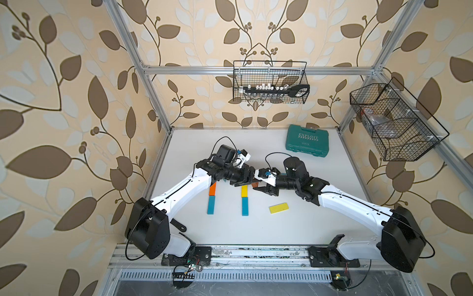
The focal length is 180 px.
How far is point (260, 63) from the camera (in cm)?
92.3
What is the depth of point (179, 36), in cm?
82.8
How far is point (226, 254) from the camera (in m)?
0.76
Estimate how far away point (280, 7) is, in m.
0.75
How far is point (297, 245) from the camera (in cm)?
78.4
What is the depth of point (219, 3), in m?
0.74
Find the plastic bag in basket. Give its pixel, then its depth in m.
(381, 126), 0.712 m
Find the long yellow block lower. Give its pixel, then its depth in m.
(279, 207), 0.891 m
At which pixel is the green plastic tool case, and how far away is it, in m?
(298, 139), 1.110 m
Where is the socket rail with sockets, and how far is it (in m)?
(265, 90), 0.835 m
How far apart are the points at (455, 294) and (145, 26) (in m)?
1.53
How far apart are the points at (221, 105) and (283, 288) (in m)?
0.95
